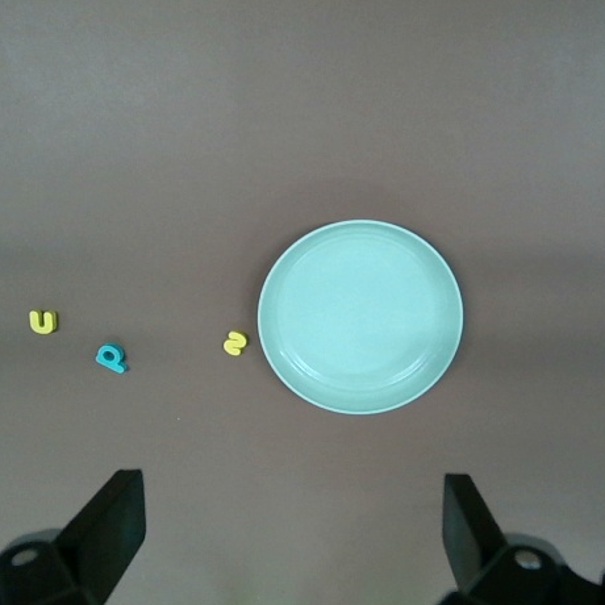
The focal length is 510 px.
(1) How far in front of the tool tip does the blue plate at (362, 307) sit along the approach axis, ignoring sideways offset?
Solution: ~0.350 m
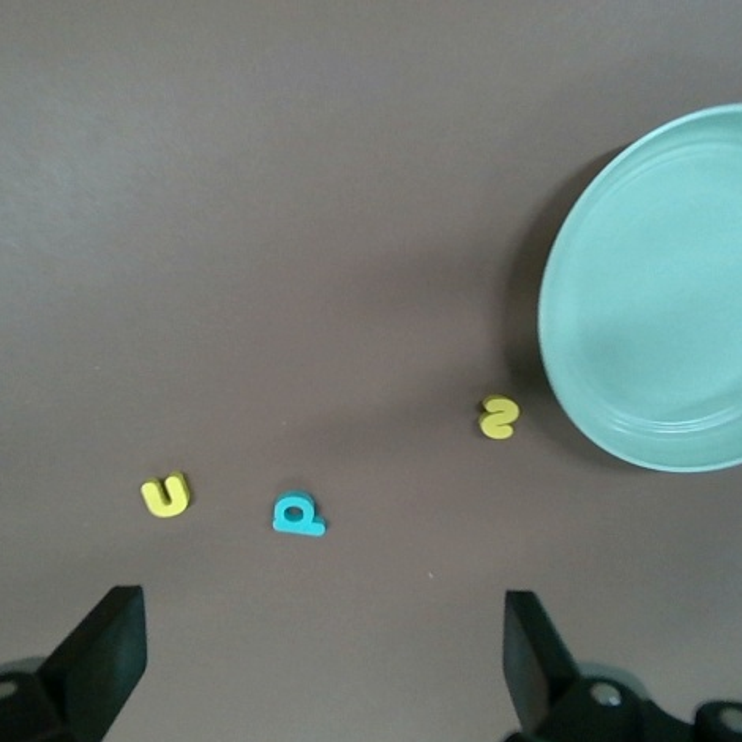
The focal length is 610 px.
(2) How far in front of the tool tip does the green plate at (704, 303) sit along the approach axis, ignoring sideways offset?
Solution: ~0.193 m
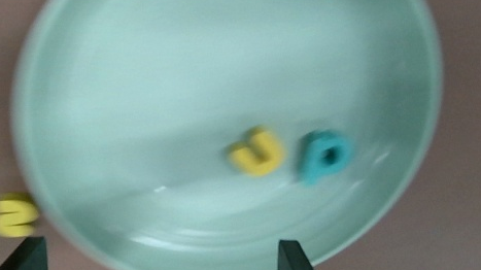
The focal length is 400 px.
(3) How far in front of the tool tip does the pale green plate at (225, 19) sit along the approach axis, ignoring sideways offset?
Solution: ~0.036 m
